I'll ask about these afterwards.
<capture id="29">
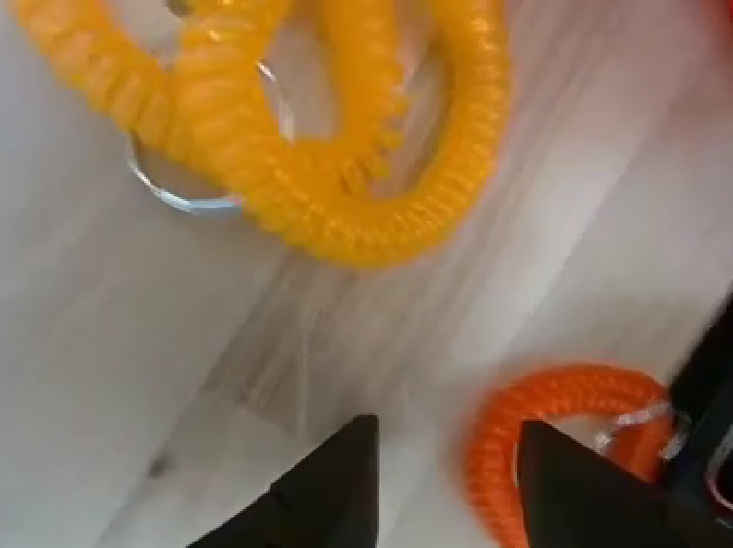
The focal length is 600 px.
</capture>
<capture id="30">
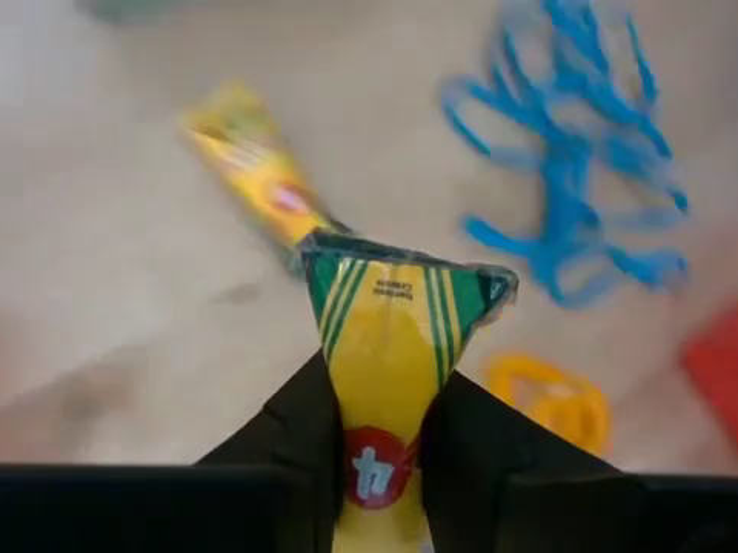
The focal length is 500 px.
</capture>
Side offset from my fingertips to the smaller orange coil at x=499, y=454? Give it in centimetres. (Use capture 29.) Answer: right 1.3 cm
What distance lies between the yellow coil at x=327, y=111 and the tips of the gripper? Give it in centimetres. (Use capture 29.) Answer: around 6.1 cm
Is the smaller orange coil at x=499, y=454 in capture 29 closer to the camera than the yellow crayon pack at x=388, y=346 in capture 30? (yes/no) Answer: no
